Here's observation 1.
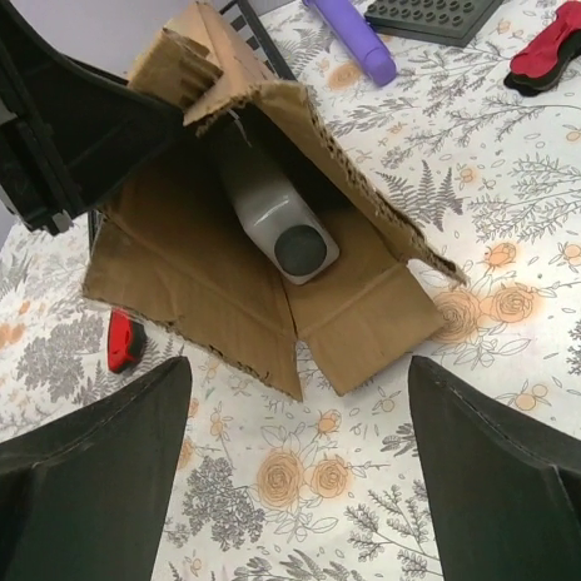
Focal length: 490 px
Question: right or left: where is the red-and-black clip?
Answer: Right

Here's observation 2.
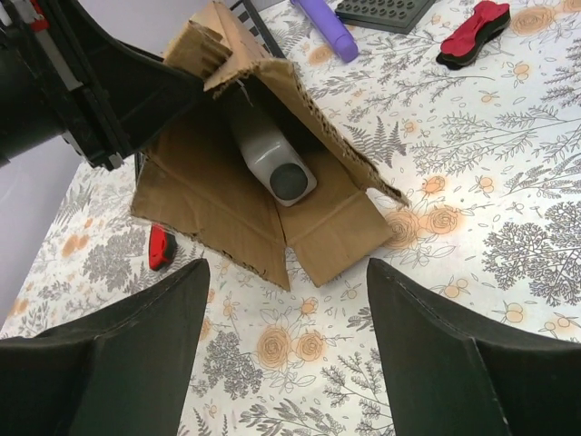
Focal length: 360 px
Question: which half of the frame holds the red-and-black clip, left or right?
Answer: Right

